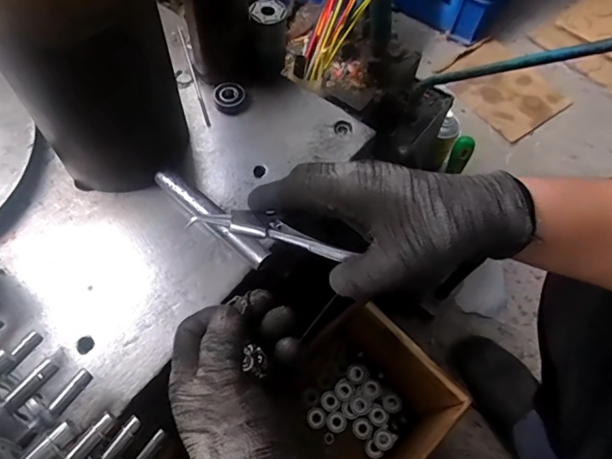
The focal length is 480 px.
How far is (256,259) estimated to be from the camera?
1.349ft

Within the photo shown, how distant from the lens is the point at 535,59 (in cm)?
48.6

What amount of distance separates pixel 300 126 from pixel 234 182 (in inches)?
3.87

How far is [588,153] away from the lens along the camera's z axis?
3.508 ft

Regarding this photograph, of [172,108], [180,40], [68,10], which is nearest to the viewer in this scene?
[68,10]

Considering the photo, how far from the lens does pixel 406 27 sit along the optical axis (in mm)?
1181

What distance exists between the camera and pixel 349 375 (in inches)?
30.56

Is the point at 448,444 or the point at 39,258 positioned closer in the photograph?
the point at 39,258

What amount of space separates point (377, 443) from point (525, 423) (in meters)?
0.214

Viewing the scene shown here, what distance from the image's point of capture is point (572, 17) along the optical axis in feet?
4.207

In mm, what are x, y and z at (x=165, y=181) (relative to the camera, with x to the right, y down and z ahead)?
(-134, -46, 444)

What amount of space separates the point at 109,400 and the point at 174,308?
0.088 meters

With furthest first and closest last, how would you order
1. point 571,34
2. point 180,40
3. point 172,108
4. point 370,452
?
point 571,34 → point 370,452 → point 180,40 → point 172,108

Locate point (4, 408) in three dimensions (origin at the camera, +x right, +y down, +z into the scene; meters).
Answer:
(-0.176, 0.104, 0.265)

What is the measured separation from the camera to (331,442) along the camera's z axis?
0.745 m

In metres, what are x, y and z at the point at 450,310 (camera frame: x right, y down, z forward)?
(0.258, 0.146, 0.881)

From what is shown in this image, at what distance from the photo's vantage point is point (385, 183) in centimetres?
30.8

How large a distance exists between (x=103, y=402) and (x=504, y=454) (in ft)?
2.174

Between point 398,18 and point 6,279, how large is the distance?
1110 millimetres

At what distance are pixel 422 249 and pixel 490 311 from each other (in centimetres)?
66.4

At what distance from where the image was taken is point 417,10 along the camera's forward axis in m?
1.277

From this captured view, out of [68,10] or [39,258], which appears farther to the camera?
[39,258]

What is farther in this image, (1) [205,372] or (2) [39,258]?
(2) [39,258]
